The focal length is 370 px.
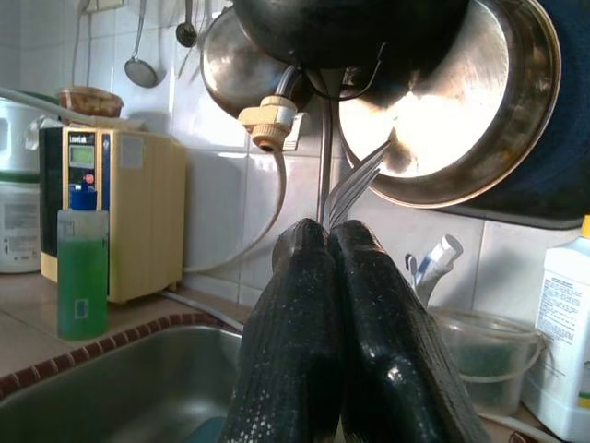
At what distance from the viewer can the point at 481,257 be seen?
487 mm

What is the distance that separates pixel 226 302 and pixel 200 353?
0.360 feet

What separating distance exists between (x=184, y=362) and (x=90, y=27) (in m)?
0.749

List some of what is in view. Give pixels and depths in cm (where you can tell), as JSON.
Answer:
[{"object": "fork", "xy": [356, 184]}, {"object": "large pan", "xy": [442, 110], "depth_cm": 41.7}]

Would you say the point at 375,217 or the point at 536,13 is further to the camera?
the point at 375,217

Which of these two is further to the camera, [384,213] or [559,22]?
[384,213]

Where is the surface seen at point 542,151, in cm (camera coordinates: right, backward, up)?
(27.2, -40.1, 7.0)

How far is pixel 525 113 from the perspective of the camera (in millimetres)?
384

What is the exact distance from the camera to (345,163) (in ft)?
1.854

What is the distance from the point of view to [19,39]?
0.936m

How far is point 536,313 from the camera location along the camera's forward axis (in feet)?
1.505

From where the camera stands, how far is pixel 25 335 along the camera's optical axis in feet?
1.625

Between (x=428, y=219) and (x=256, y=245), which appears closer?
(x=428, y=219)

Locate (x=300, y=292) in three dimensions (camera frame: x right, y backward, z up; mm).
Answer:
(1, -63, -13)

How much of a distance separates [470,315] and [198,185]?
0.510m

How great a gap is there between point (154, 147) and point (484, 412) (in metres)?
0.581

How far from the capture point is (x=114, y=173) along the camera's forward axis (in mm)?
552

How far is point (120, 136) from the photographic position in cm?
55.0
